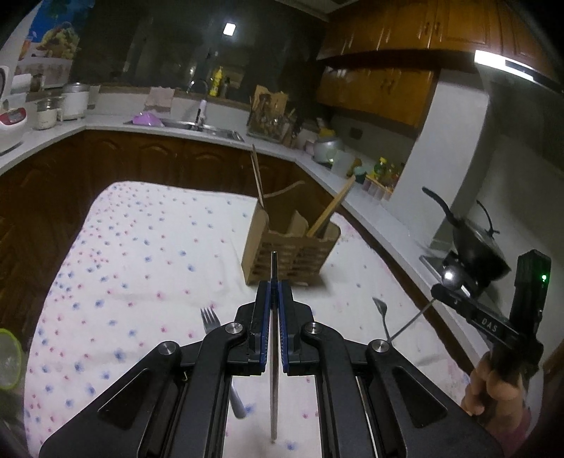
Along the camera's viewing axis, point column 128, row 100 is 1.2 m out.
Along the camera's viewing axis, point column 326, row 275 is 0.5 m out.
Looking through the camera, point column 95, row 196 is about 1.1 m away.
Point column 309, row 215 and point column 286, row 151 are 1.2 m apart.
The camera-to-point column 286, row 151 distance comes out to 1.5 m.
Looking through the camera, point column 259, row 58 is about 1.5 m away.
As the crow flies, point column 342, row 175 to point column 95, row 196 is 1.7 m.
